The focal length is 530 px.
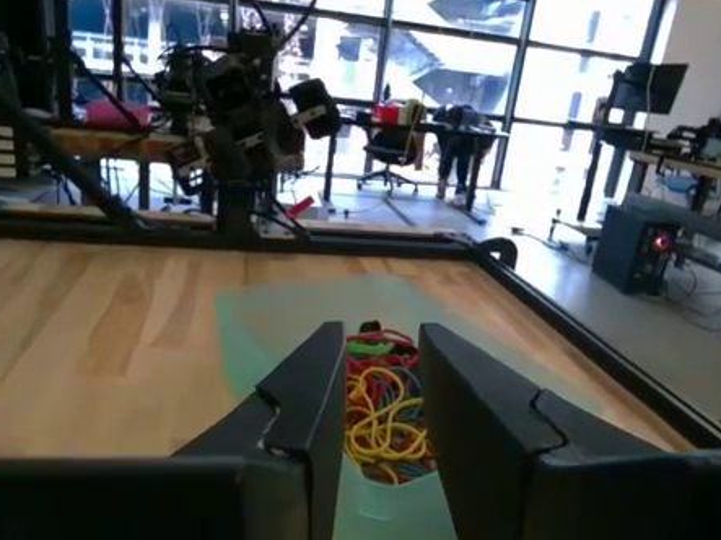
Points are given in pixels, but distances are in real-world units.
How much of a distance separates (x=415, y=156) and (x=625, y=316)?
2124mm

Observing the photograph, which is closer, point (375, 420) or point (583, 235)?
point (375, 420)

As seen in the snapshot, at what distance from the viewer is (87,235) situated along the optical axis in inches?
27.39

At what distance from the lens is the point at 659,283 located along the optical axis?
338.9 centimetres

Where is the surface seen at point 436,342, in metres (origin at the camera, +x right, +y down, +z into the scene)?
(0.014, 0.013, 0.097)

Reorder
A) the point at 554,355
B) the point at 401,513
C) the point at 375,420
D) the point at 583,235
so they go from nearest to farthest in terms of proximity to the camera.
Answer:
the point at 401,513, the point at 375,420, the point at 554,355, the point at 583,235

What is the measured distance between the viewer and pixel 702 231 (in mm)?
3166

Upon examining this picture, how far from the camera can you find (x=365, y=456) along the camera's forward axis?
0.343m

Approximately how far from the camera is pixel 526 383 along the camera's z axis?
8.1 centimetres

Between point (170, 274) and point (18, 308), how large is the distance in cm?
17.1

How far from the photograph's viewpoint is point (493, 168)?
4.926m

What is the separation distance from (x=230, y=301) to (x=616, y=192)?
4325 mm

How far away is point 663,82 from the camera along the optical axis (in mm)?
3555

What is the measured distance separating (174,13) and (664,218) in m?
3.729

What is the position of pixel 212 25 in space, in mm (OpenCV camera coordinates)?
(-1152, -1902, 4038)

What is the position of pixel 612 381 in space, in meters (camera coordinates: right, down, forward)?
(0.242, 0.107, 0.517)

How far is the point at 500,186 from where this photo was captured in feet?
16.318

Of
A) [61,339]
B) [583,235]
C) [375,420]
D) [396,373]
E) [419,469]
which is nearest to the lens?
[419,469]

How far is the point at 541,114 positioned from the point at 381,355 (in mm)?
4928

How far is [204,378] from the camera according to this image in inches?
17.14

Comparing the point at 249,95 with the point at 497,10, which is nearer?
the point at 249,95

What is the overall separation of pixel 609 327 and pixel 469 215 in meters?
1.723

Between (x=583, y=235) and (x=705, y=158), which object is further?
(x=583, y=235)
